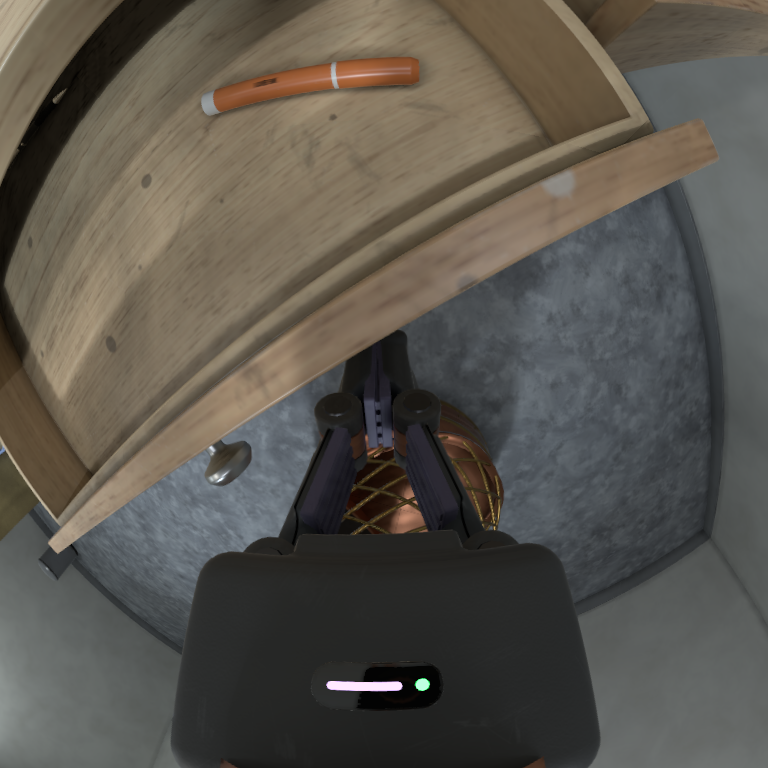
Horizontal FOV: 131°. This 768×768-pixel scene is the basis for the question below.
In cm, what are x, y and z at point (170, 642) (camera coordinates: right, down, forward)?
(-220.2, 266.6, 223.9)

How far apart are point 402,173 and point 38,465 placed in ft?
1.379

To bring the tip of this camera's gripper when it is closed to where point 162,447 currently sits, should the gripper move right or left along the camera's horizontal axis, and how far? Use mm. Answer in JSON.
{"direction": "left", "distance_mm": 84}

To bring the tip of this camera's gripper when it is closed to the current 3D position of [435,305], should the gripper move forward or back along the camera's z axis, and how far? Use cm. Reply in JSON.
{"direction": "back", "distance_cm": 5.3}

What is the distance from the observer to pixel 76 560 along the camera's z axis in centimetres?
188.8

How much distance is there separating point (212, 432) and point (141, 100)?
24.4 cm

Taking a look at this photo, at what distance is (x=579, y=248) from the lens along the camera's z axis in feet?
2.519

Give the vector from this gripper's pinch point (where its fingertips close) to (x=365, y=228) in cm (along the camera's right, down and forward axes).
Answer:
(-0.8, -7.8, 2.9)

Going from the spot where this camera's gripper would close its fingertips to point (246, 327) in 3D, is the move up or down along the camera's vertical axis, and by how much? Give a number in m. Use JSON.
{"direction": "up", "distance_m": 0.030}

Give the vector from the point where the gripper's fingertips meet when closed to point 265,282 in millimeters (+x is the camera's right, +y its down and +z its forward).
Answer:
(-66, -54, 44)

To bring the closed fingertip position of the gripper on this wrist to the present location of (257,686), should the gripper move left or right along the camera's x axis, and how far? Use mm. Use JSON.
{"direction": "left", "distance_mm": 17}

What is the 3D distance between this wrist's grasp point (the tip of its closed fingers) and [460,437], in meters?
0.681

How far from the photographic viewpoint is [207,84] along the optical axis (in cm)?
13.0

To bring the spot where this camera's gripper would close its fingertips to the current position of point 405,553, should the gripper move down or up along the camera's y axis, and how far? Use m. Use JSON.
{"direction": "down", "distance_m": 0.036}

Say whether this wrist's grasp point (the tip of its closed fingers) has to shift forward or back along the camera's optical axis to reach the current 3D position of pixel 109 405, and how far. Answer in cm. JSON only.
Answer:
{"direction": "forward", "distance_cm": 9.1}

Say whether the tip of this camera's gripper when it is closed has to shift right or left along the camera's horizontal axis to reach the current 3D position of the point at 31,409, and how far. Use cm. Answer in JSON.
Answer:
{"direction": "left", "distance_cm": 38.4}

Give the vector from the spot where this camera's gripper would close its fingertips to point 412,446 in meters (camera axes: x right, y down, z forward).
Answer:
(0.010, 0.022, -0.044)

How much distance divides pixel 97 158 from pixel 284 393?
260mm

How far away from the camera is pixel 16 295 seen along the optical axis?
0.632ft

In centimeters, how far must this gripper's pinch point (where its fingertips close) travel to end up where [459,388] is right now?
84.9
